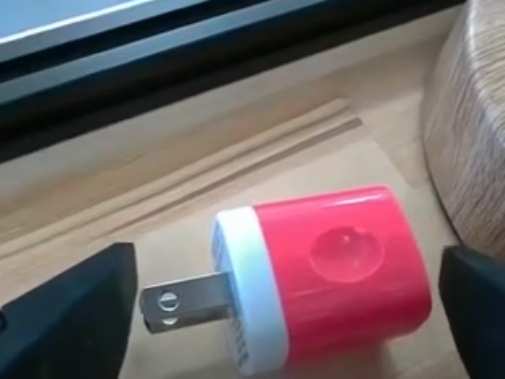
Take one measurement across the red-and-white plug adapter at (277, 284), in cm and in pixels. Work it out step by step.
True span ≈ 5.1 cm
Edges: (144, 315), (420, 251)
Apparent span = sqrt((420 - 144)^2 + (315 - 251)^2) = 283 px
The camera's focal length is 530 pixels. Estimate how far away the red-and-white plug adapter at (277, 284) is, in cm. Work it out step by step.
Distance = focal length * true span / apparent span = 530 * 5.1 / 283 = 9.6 cm
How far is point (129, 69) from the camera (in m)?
0.133
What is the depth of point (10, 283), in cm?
11.6
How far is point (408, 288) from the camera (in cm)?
9.2
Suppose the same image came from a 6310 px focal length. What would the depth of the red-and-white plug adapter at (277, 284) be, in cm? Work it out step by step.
Distance = focal length * true span / apparent span = 6310 * 5.1 / 283 = 113.7 cm
